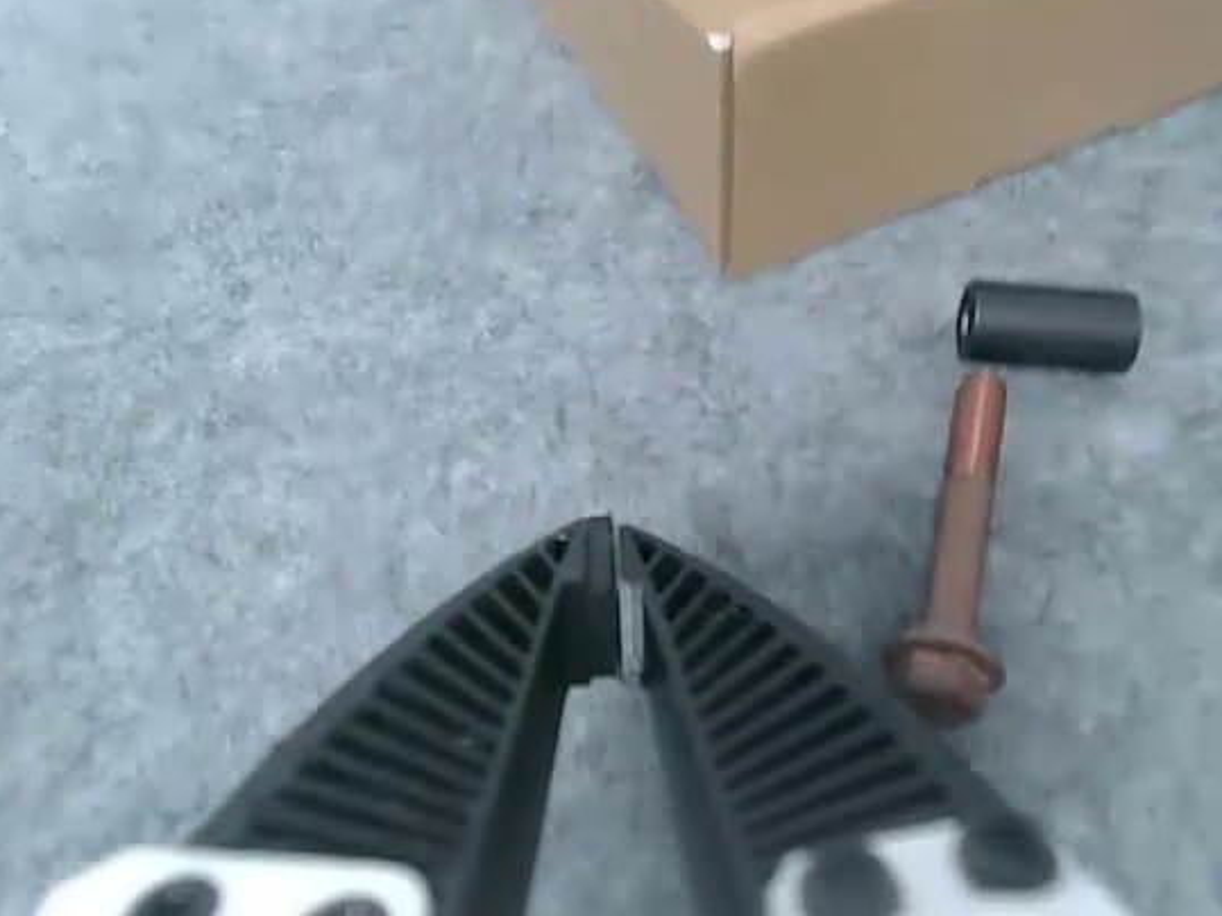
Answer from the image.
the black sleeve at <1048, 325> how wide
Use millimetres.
The black sleeve at <1048, 325>: about 18 mm.
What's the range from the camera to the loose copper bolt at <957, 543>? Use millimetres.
190 mm.
